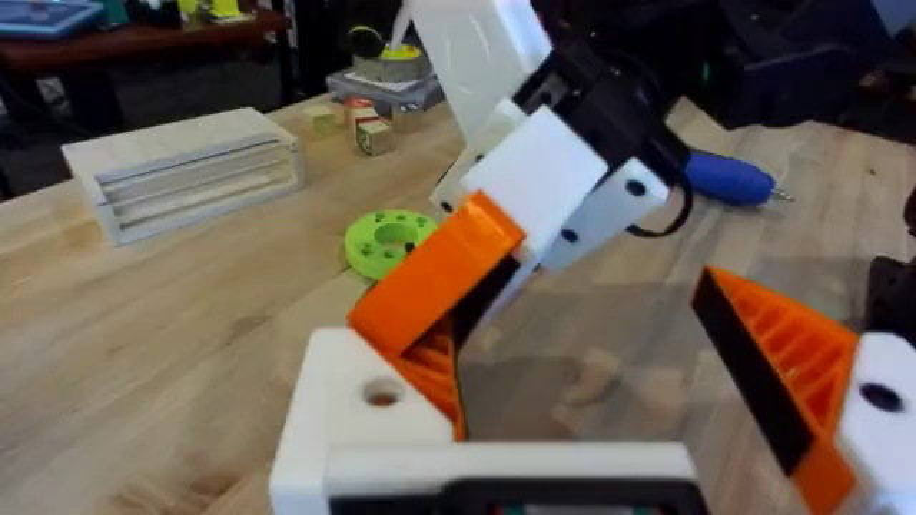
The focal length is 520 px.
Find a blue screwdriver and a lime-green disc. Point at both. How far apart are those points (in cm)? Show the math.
Blue screwdriver: at (726, 178), depth ≈ 56.0 cm
Lime-green disc: at (379, 235), depth ≈ 47.0 cm
Gap in the image plane ≈ 36.6 cm
Depth gap = 56.0 − 47.0 = 9.0 cm
Total distance = √(gap in the image plane² + depth gap²) = √(36.6² + 9.0²) = 37.7 cm
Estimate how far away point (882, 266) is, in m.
0.488
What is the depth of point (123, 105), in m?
2.640
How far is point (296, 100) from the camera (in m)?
2.667
